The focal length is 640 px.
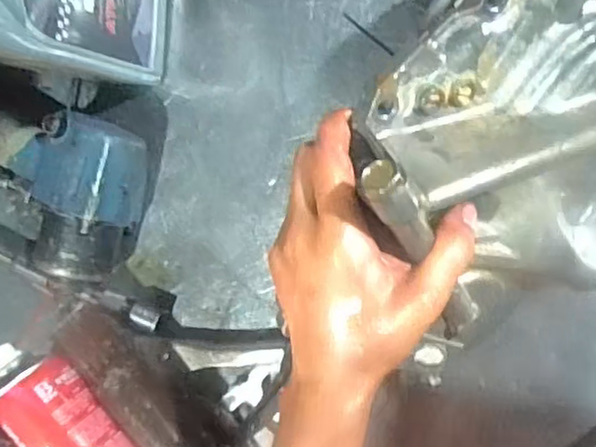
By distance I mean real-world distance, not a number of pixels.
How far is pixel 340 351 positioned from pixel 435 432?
0.214m

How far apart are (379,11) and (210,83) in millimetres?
157

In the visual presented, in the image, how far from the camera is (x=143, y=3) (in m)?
0.539

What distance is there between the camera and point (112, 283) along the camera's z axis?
1.900ft

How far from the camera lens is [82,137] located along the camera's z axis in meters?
0.527

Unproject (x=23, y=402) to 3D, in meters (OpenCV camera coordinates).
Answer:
(-0.208, 0.139, 0.518)

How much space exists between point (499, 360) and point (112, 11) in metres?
0.402

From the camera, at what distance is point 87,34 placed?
489 millimetres

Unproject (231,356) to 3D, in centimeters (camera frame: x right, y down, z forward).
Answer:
(-5.6, 11.6, 56.5)

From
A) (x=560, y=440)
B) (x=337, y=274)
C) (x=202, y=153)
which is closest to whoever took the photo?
(x=337, y=274)

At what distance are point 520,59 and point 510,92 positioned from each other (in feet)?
0.058

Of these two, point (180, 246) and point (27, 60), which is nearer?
point (27, 60)

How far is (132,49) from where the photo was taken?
53.7 centimetres

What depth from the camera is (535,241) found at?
1.197 ft

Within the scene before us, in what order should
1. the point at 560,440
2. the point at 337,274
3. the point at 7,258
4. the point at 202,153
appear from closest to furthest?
the point at 337,274 → the point at 560,440 → the point at 202,153 → the point at 7,258

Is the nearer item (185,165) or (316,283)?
(316,283)

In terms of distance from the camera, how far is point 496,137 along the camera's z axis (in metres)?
0.333

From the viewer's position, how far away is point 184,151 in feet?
1.847

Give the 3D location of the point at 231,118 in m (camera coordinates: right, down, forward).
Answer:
(-0.055, -0.089, 0.560)

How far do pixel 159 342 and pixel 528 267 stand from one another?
0.330 metres

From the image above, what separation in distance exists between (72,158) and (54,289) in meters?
0.140

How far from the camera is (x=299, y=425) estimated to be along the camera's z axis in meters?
0.342

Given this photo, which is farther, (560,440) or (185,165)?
(185,165)
